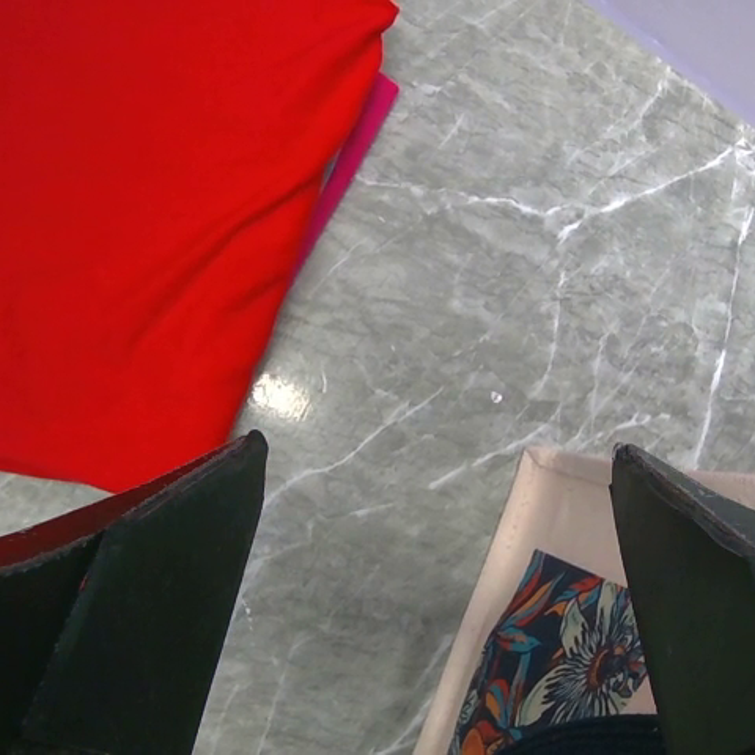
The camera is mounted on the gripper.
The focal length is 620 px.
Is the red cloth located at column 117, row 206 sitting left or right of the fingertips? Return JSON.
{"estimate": "left"}
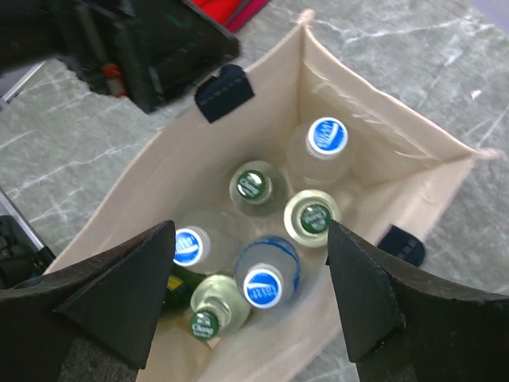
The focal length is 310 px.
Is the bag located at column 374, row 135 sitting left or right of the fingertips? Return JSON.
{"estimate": "right"}
